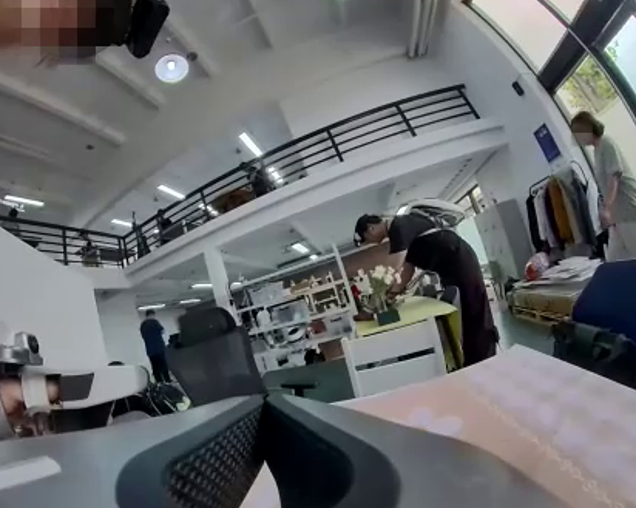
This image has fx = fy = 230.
**Question:** Looking at this photo, what's the depth of point (213, 204) in feet?
**Answer:** 14.1 feet

**Question:** Give the depth of point (84, 269) relative to the camera. Use feet.
**Answer:** 10.2 feet

**Question:** Which is closest to the camera between point (303, 345) and point (304, 238)?
**Answer:** Point (303, 345)

**Question:** Need depth of point (454, 423) from the camera. Use feet.
**Answer:** 1.2 feet

**Question:** the depth at point (335, 105) in feet?
**Answer:** 13.4 feet

**Question:** For this image, determine the depth of point (241, 84). Use feet.
**Answer:** 13.9 feet

